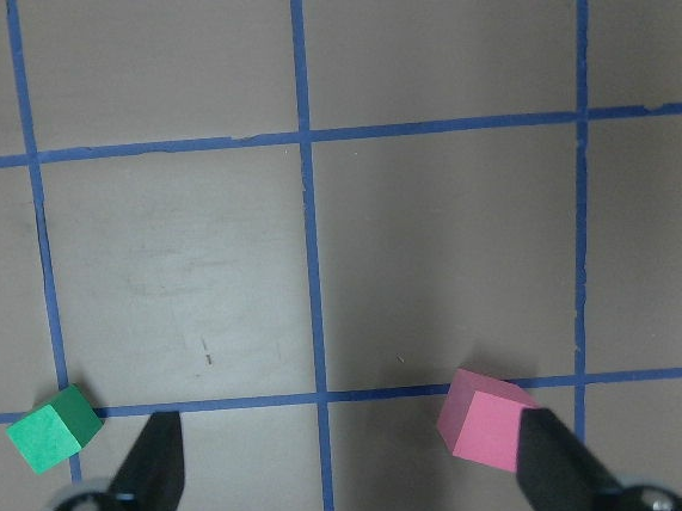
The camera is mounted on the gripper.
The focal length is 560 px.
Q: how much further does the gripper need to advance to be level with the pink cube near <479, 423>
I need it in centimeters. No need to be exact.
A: Approximately 28 cm.
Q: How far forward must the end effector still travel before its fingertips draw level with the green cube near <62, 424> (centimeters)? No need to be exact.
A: That'd be 28 cm.
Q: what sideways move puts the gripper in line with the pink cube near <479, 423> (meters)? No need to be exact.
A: My estimate is 0.12 m to the right.
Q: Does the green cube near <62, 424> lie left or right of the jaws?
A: I'm going with left.
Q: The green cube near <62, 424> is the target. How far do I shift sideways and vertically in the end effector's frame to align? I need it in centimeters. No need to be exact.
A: Shift 23 cm to the left and 14 cm down.
